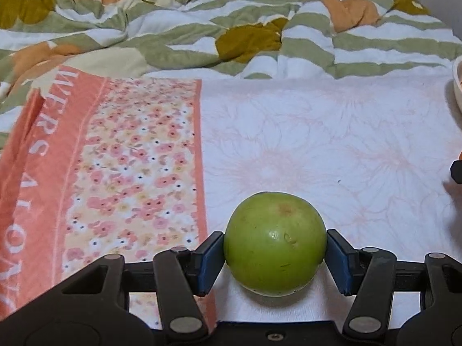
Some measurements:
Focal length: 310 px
object width the large green apple at <274, 242>: 4.7 centimetres
